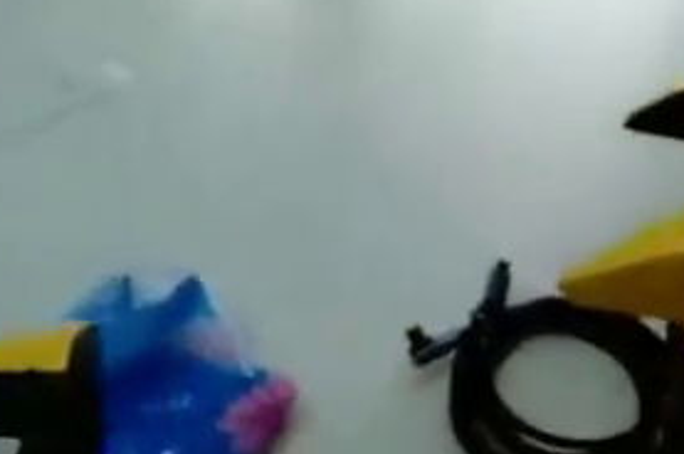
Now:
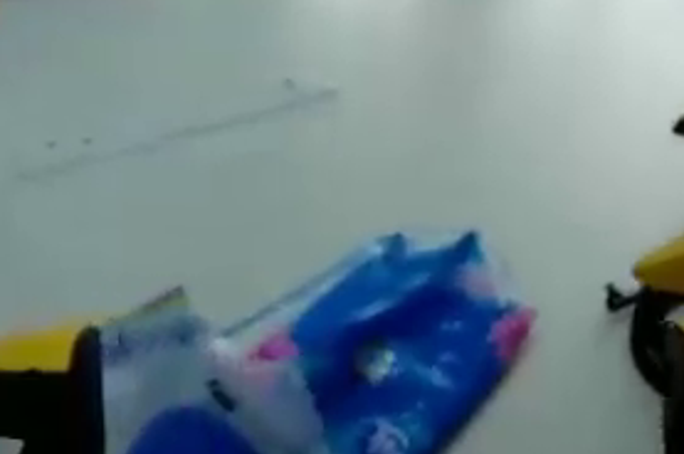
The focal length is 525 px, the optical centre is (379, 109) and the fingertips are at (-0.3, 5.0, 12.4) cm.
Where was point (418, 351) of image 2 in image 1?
[142, 435]
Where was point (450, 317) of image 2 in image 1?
[181, 390]
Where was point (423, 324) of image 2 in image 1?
[149, 399]
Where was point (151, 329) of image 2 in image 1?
out of view
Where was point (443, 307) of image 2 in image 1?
[174, 376]
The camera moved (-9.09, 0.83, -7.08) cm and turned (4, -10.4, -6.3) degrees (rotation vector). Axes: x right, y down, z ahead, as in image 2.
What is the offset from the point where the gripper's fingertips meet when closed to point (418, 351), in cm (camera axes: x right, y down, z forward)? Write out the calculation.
Same point in image 1: (142, 435)
Lens distortion: too large to triangulate
Depth by eye ≈ 21.7 cm
Right of the camera ≈ 1.8 cm
Down from the camera ≈ 10.8 cm
Offset = (right, down, depth) - fingertips = (1.8, 10.8, 21.7) - (-0.3, 5.0, 12.4) = (2.1, 5.8, 9.3) cm
Is that point where the fingertips would close? no
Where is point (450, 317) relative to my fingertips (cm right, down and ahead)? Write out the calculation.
Same point in image 1: (181, 390)
Lens distortion: too large to triangulate
Depth by eye ≈ 23.9 cm
Right of the camera ≈ 3.5 cm
Down from the camera ≈ 10.1 cm
Offset = (right, down, depth) - fingertips = (3.5, 10.1, 23.9) - (-0.3, 5.0, 12.4) = (3.8, 5.1, 11.5) cm
Is that point where the fingertips would close? no
